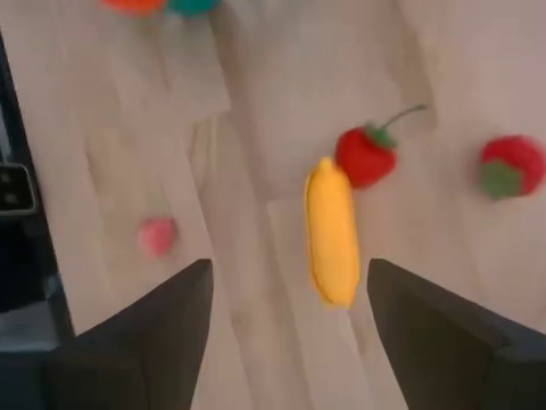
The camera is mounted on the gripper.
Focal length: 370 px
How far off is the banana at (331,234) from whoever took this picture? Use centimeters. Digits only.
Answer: 23.9
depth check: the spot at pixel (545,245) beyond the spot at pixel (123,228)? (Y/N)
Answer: N
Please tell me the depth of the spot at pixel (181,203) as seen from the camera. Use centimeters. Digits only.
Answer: 29.7
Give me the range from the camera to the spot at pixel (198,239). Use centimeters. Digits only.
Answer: 29.4
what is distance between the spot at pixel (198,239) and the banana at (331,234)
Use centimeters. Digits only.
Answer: 11.3
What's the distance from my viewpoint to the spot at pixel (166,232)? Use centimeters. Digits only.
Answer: 28.8
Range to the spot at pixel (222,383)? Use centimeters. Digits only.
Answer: 29.5
